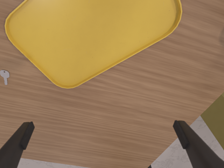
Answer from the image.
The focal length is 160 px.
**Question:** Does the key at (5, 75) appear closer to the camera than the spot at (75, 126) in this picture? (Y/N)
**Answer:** Y

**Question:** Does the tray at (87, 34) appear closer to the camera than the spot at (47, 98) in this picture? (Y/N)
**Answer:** Y

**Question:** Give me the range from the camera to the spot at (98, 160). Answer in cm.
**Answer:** around 64 centimetres

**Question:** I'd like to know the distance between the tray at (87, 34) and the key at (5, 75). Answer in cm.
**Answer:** around 23 centimetres

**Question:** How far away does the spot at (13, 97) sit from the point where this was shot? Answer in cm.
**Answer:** around 41 centimetres

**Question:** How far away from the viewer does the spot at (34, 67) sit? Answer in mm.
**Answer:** around 362 millimetres

